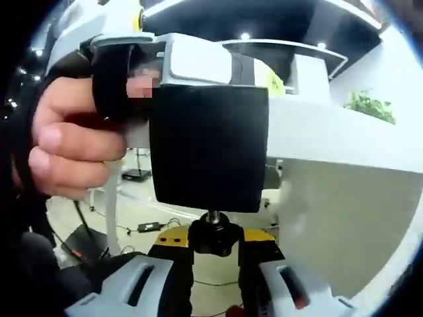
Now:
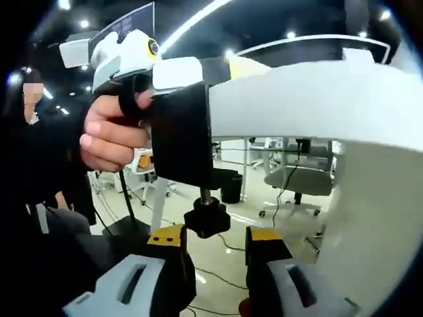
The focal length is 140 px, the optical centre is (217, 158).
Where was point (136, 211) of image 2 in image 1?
[87, 219]
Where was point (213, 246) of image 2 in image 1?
hidden
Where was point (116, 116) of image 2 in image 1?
[81, 113]
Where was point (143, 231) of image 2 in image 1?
[100, 242]
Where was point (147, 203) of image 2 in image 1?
[96, 209]
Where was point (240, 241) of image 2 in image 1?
hidden
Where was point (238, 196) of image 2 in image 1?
hidden
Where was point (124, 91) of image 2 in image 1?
[106, 69]
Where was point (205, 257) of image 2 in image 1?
hidden
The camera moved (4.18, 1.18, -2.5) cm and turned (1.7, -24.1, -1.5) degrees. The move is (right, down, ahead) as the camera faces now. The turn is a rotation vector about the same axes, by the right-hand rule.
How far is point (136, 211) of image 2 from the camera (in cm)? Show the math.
Same point in image 1: (87, 219)
Lens distortion: too large to triangulate
Estimated depth ≈ 117.7 cm
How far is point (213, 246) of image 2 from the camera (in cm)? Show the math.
Same point in image 1: hidden, so can't triangulate
Estimated depth ≈ 80.8 cm
